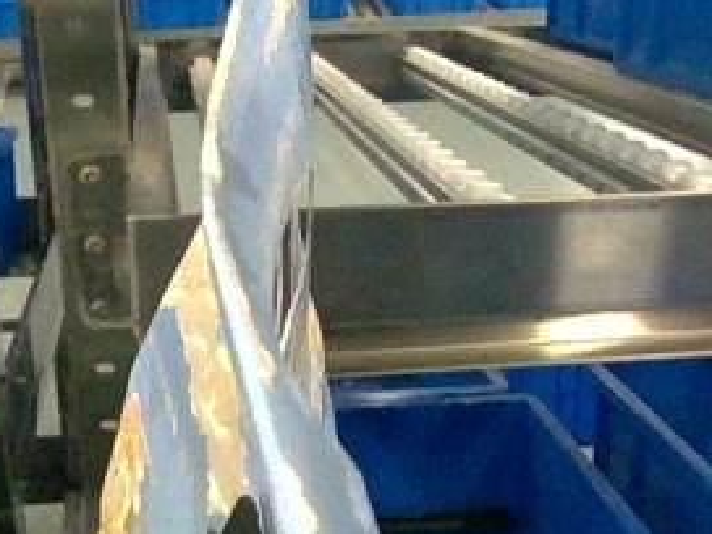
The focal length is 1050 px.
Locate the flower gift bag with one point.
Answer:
(239, 427)

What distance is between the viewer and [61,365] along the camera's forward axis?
75.5cm

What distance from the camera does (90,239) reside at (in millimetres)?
687

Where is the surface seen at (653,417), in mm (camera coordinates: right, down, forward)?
(320, 166, 1211)

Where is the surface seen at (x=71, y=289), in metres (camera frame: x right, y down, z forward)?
(-0.193, 0.015, 0.699)

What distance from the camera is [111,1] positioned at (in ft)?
2.03

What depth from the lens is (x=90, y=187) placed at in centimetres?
66.9

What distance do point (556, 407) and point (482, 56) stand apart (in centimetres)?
46.0

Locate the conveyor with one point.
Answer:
(514,150)

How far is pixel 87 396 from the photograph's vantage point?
74.2 centimetres

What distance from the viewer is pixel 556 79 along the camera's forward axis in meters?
1.18

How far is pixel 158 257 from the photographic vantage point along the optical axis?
22.10 inches

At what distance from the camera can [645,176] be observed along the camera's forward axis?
2.649 ft

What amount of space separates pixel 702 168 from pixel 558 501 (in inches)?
18.49

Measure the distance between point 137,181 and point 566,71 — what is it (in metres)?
0.65
